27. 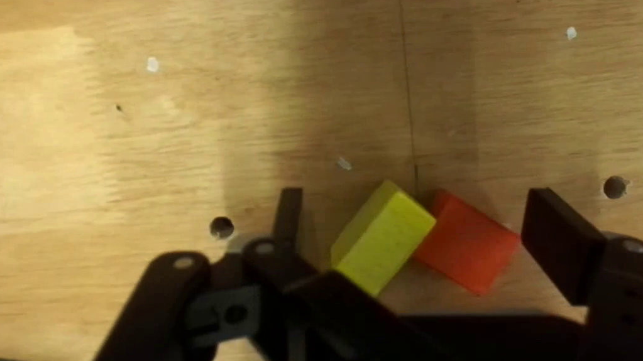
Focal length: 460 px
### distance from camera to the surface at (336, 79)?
0.178 m, roughly.

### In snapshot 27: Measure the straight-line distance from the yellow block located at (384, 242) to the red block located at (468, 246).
Around 0.035 m.

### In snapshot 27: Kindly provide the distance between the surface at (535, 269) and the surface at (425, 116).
The distance is about 0.079 m.

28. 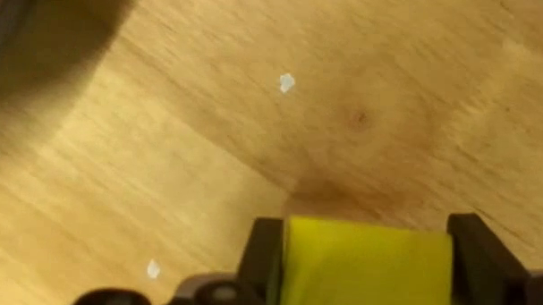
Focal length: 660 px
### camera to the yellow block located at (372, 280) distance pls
The depth is 0.157 m.

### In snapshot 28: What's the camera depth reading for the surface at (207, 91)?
Looks like 0.211 m.

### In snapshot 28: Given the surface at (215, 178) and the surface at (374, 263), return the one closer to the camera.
The surface at (374, 263) is nearer.

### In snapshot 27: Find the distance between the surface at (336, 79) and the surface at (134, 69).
I'd say 0.077 m.

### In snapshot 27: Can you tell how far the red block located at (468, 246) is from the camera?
The depth is 0.169 m.

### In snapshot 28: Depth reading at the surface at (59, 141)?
I'd say 0.216 m.

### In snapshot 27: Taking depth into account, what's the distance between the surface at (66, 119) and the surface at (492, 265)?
Roughly 0.172 m.

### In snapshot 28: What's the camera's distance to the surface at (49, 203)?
The surface at (49, 203) sits about 0.220 m away.

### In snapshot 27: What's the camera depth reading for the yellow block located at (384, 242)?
Roughly 0.157 m from the viewpoint.

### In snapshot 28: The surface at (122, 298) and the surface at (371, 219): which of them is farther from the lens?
the surface at (371, 219)

